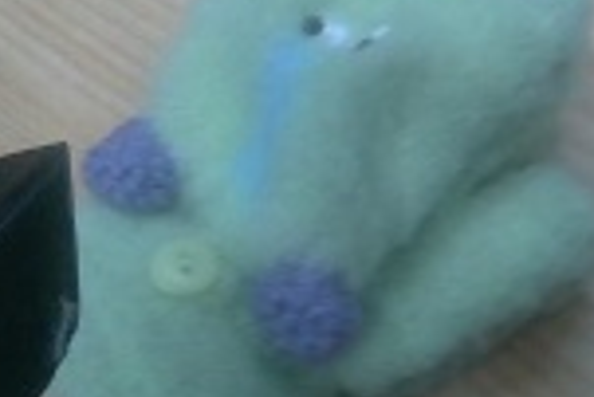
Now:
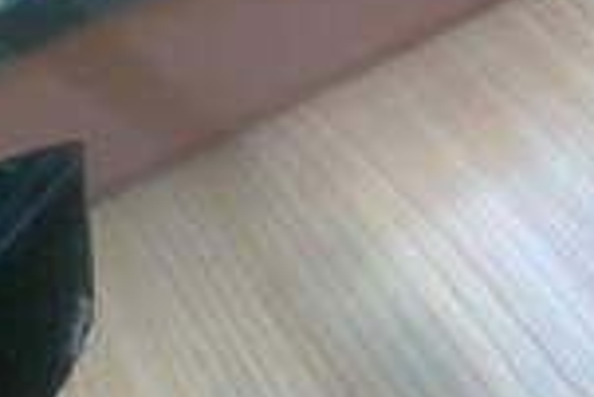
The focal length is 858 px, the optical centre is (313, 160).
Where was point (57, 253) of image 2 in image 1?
on the gripper
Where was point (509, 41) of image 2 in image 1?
out of view
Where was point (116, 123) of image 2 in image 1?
out of view
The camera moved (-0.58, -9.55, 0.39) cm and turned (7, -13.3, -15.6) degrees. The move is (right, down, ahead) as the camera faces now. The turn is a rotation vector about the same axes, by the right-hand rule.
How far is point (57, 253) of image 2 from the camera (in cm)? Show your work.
In image 1: it moves with the camera, so can't triangulate
Estimated depth ≈ 8.6 cm
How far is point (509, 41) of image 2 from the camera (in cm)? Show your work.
In image 1: out of view, so can't triangulate
Estimated depth ≈ 29.4 cm
